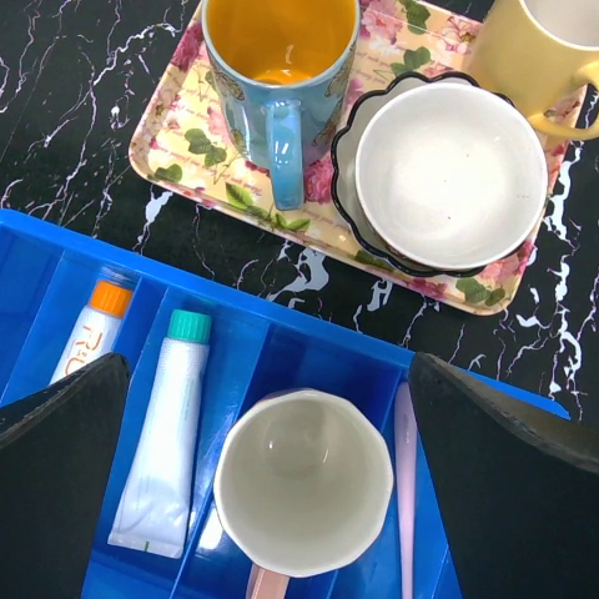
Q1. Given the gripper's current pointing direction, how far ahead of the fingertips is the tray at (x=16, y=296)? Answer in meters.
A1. Around 0.128 meters to go.

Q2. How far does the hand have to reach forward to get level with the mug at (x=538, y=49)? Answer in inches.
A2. Roughly 8.4 inches.

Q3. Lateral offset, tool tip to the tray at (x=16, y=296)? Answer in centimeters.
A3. From here, 16.7 centimeters to the left.

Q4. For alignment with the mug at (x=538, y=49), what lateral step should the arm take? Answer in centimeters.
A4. My estimate is 15.5 centimeters to the right.

